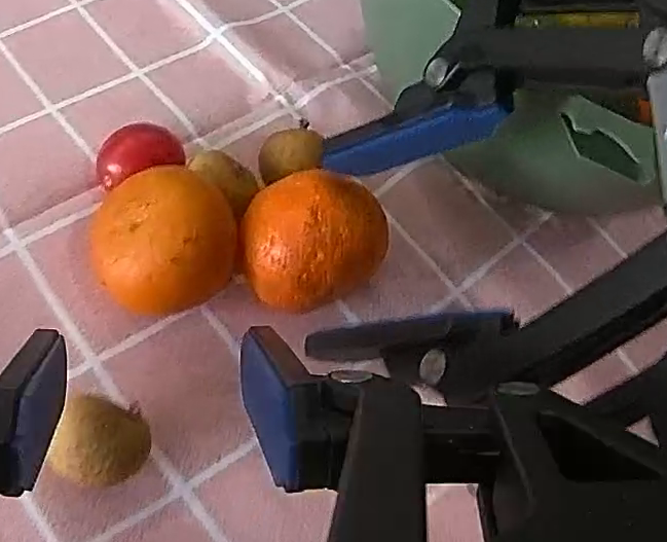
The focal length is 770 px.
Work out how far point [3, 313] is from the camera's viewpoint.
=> Approx. 0.216 meters
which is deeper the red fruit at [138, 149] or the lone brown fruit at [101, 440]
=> The red fruit
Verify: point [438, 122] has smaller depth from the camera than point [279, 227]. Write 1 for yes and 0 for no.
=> 1
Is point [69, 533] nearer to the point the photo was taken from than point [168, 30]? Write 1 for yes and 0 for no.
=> 1
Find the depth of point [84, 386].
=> Approx. 0.214 meters
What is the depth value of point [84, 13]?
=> Approx. 0.288 meters
